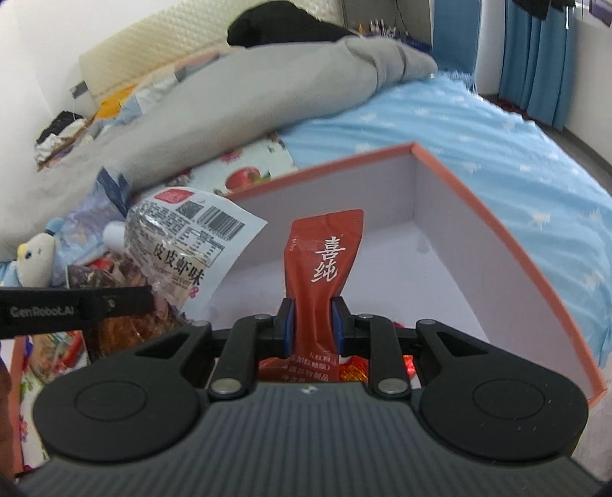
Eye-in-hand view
Q1. How long would a straight line from the red snack pouch at (323, 260) to the spot at pixel (315, 247) be in centimetres?
A1. about 1.1 centimetres

Q2. which of the spot at pixel (336, 475) and the red snack pouch at (323, 260) does the camera see from farther away
A2. the red snack pouch at (323, 260)

Q3. The spot at pixel (346, 132) farther than the shrimp bag at (184, 245) by in centimetres?
A3. about 35.7 centimetres

Q4. am i right that the spot at pixel (315, 247) is further from camera than the spot at pixel (345, 64)
A4. no

Q5. the camera and the spot at pixel (365, 205) less than 70 centimetres apart?
A5. yes

Q6. distance from the shrimp bag at (184, 245) to the spot at pixel (130, 110) in centimetres?
A6. about 95.7 centimetres

Q7. Tell me whether the spot at pixel (130, 110) is closer to the camera than the spot at pixel (376, 173).
A7. no

Q8. what's the real distance the spot at pixel (346, 132) to the spot at pixel (336, 475)
(Unit: centimetres)
A8. about 57.3 centimetres

